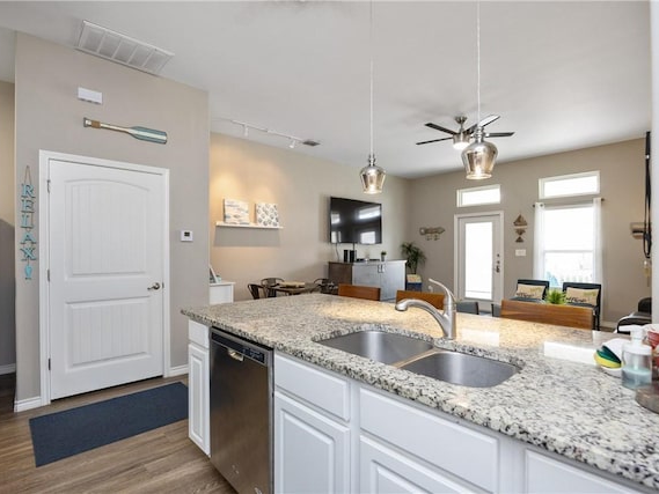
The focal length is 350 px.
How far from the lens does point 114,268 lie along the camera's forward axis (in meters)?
3.03

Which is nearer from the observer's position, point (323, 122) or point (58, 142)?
point (58, 142)

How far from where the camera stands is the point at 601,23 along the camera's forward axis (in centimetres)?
268

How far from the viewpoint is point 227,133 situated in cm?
496

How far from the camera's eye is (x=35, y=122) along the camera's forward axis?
2651 millimetres

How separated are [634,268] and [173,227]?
658 centimetres

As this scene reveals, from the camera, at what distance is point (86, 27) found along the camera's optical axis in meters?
2.53

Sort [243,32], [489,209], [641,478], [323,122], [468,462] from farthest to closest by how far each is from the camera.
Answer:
[489,209] > [323,122] > [243,32] > [468,462] > [641,478]

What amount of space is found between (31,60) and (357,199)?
5.31 m

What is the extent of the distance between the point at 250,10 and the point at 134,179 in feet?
5.88

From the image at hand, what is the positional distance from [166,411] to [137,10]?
2.97 meters

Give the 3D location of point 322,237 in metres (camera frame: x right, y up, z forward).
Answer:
(-0.14, 0.17, 6.39)

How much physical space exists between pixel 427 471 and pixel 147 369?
3.08m

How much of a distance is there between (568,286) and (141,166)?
19.4ft

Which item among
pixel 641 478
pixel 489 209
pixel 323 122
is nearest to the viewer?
pixel 641 478

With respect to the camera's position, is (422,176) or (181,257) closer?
(181,257)

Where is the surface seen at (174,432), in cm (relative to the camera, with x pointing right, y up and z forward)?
(-108, -129, 236)

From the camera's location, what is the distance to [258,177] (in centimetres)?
542

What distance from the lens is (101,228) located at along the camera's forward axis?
2977 mm

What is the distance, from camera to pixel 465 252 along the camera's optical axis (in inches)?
292

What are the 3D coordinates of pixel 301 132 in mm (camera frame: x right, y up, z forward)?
(-411, 1664, 5018)

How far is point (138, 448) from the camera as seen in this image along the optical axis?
216cm

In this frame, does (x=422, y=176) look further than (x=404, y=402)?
Yes
